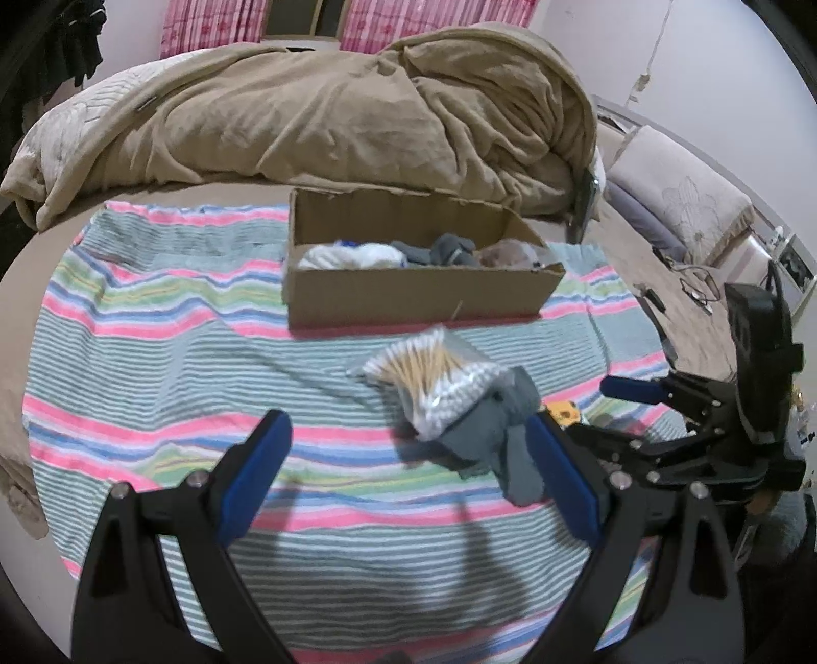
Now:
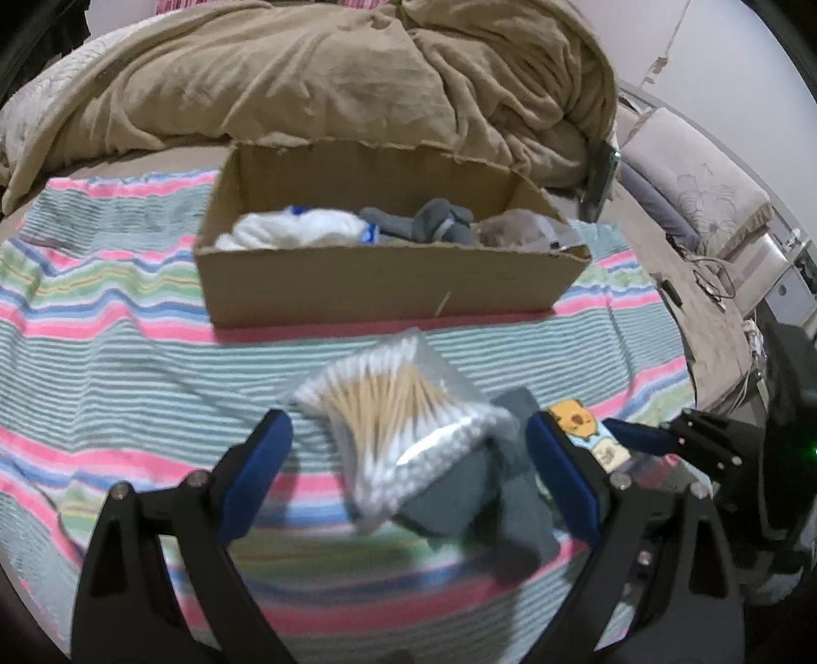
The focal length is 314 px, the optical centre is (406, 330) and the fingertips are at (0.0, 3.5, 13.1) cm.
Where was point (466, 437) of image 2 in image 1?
[481, 382]
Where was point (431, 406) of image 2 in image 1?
[458, 363]
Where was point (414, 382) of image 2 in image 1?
[445, 355]
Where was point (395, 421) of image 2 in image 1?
[436, 376]
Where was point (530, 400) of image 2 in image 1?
[525, 375]
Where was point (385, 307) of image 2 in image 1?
[416, 312]
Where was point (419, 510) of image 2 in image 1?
[453, 440]
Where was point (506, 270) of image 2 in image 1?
[501, 284]
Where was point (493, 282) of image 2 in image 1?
[492, 293]
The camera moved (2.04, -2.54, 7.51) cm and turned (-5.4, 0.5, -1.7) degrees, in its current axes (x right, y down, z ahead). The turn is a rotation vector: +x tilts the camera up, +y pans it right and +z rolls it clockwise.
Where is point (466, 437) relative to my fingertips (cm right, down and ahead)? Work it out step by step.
Same point in image 1: (481, 382)
Lens distortion: small
Without the rotation = (481, 382) rotated by (5.4, -0.5, 1.7) degrees = (476, 354)
Disparity in y = 354 − 437 = -83 px
Pixels from centre = 354 − 330 = 24 px
Depth = (focal length × move down − pixels from centre × move ahead) / disparity = (314 × (-2.54) − 24 × 7.51) / (-83) = (-797.56 − 180.24) / (-83) = -977.8 / (-83) = 11.8 cm
Right of the camera ≈ 2.4 cm
Down from the camera ≈ 4.3 cm
From the fingertips = (right, down, depth) − fingertips = (2.4, 4.3, 11.8) − (0.0, 3.5, 13.1) = (2.4, 0.8, -1.3) cm
Between the fingers? maybe
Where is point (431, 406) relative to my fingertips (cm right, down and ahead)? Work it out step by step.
Same point in image 1: (458, 363)
Lens distortion: small
Without the rotation = (458, 363) rotated by (5.4, -0.5, 1.7) degrees = (454, 335)
Disparity in y = 335 − 406 = -71 px
Pixels from centre = 335 − 330 = 5 px
Depth = (focal length × move down − pixels from centre × move ahead) / disparity = (314 × (-2.54) − 5 × 7.51) / (-71) = (-797.56 − 37.55) / (-71) = -835.11 / (-71) = 11.8 cm
Right of the camera = (x − centre x) × depth / focal length = (431 − 406) × 11.8 / 314 = 0.9 cm
Down from the camera = (y − centre y) × depth / focal length = (406 − 330) × 11.8 / 314 = 2.9 cm
From the fingertips = (right, down, depth) − fingertips = (0.9, 2.9, 11.8) − (0.0, 3.5, 13.1) = (0.9, -0.6, -1.3) cm
Between the fingers? yes
